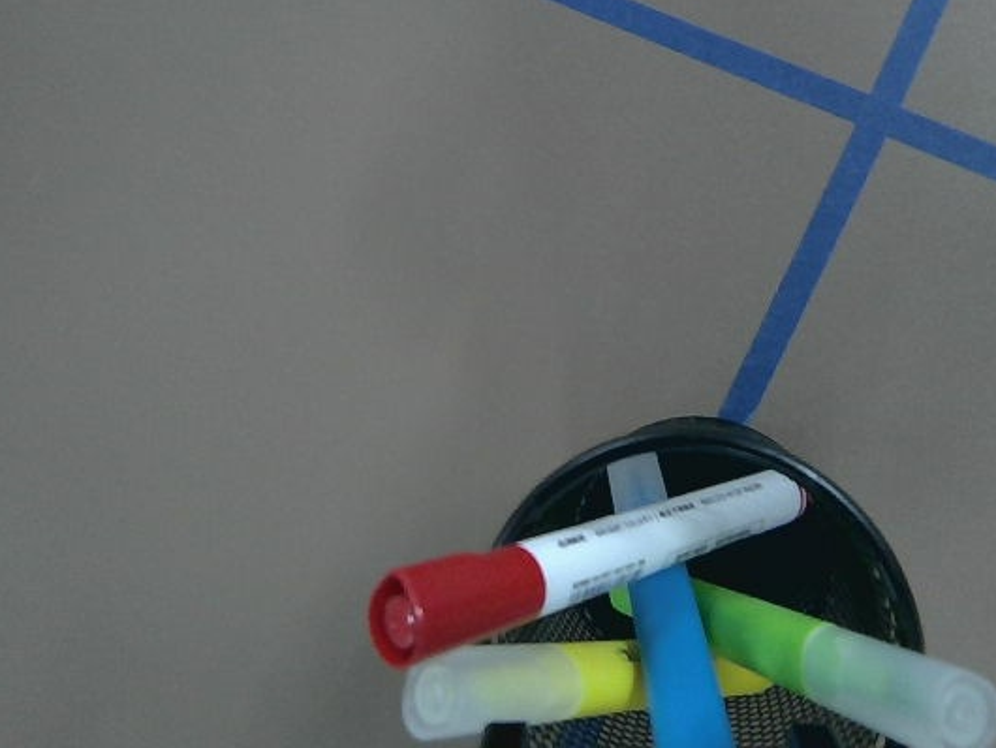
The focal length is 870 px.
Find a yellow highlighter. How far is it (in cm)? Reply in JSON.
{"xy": [474, 686], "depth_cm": 14.6}
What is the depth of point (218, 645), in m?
0.29
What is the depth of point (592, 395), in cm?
27.4
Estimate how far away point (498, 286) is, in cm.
28.1
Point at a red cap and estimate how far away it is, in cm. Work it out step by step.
Position in the image: (450, 602)
Edge pixels: (371, 629), (539, 567)
Span in the image = sqrt((539 - 371)^2 + (629 - 567)^2) = 179 px
Physical span ≈ 2.9 cm
Distance from the camera = focal length * physical span / span in the image = 870 * 2.9 / 179 = 14.1 cm
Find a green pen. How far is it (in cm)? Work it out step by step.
Position in the image: (925, 701)
Edge pixels: (829, 708), (854, 633)
Span in the image = sqrt((854 - 829)^2 + (708 - 633)^2) = 79 px
Physical span ≈ 1.3 cm
Distance from the camera = focal length * physical span / span in the image = 870 * 1.3 / 79 = 14.3 cm
